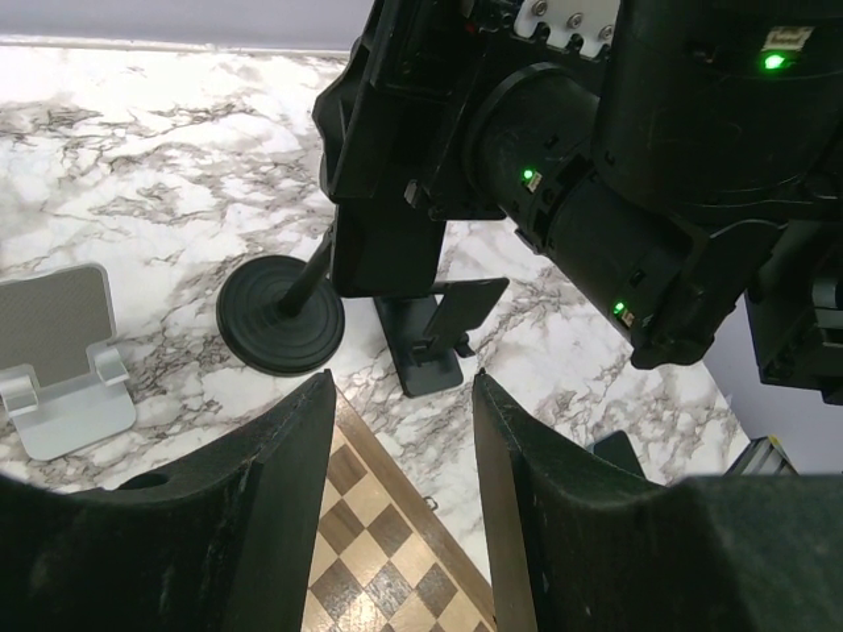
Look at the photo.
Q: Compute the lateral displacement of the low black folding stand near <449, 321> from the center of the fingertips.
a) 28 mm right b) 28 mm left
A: a)
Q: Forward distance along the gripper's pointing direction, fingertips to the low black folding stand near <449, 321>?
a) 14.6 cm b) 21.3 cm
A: b)
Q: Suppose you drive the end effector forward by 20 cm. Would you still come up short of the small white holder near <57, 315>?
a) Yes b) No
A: b)
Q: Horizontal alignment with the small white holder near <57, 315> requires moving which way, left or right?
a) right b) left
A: b)
